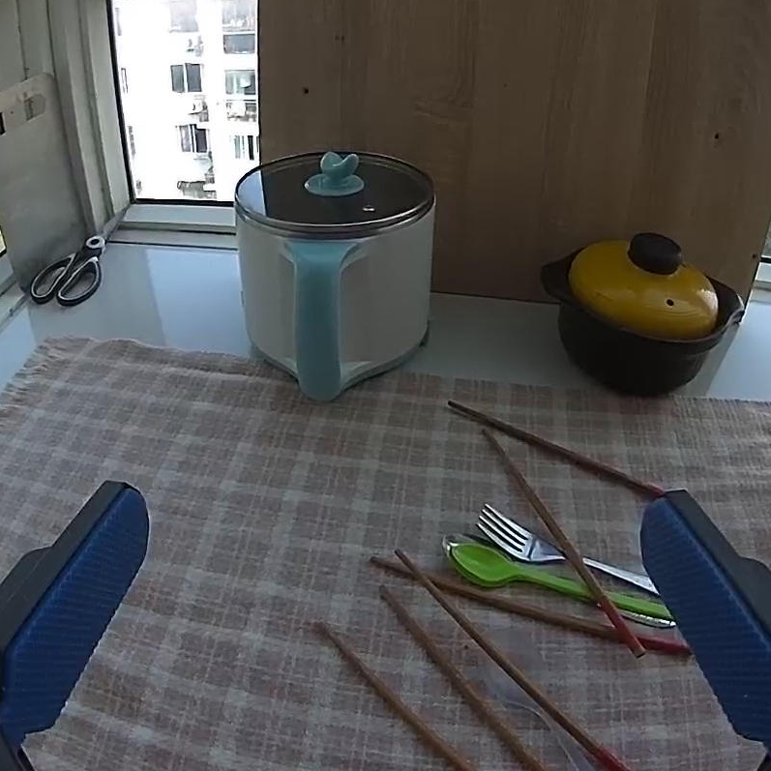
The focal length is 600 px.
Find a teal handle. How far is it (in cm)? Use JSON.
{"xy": [318, 258], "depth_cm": 41.8}
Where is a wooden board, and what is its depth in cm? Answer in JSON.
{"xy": [587, 74], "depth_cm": 51.1}
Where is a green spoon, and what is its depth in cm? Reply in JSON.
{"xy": [474, 559], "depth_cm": 36.5}
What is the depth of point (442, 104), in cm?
54.5
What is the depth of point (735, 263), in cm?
58.1
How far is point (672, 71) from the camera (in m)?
0.49
